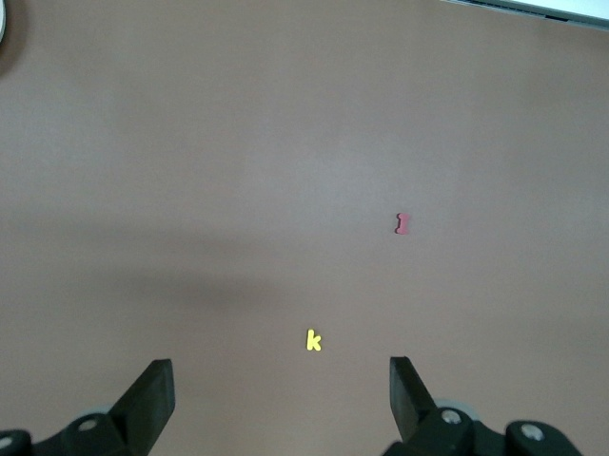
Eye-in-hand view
(1) Check whether the distance from the camera to pixel (372, 80) exceeds 35 centimeters. Return a boolean.
Solution: True
(2) please estimate depth for pixel (466, 130)
I need it in centimeters. Answer in a sentence.
Solution: Measured from the camera, pixel (466, 130) is 56.9 centimeters away.
(3) Could you estimate how far pixel (31, 383) is from the camera? I need it in centimeters. Answer in a sentence.
Solution: The distance between the lens and pixel (31, 383) is 56.4 centimeters.
(4) distance pixel (322, 339) and pixel (200, 427)
I need it in centimeters. Answer in a sentence.
Solution: The real-world distance between pixel (322, 339) and pixel (200, 427) is approximately 24.0 centimeters.
